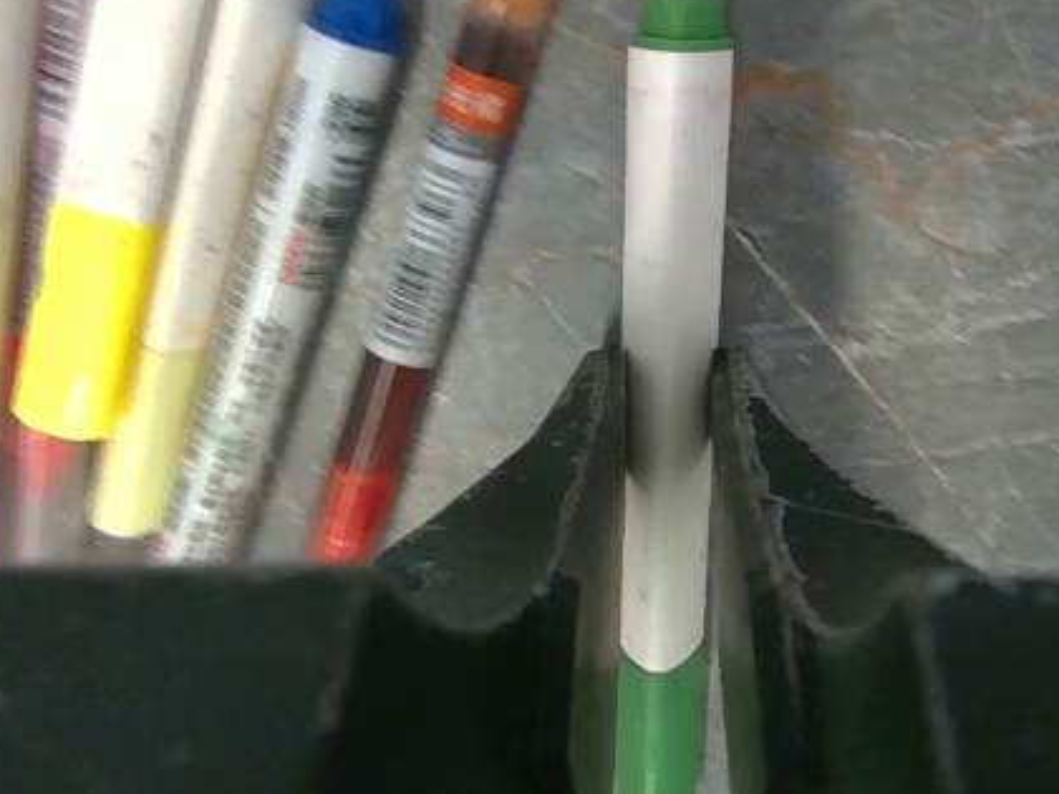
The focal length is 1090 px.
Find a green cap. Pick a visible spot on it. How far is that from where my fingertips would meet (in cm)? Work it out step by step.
Where the fingertips would meet: at (671, 371), depth ~ 15.0 cm
Green cap: at (684, 16), depth ~ 13.1 cm
Forward = object depth - fingertip depth = 13.1 - 15.0 = -1.9 cm
Right of the fingertips ~ 0.2 cm
Down from the fingertips ~ -4.5 cm
Total distance = sqrt(forward**2 + right**2 + down**2) = sqrt((-1.9)**2 + 0.2**2 + (-4.5)**2) = 4.9 cm
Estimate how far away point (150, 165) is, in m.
0.133
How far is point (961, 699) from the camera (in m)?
0.035
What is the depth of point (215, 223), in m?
0.137
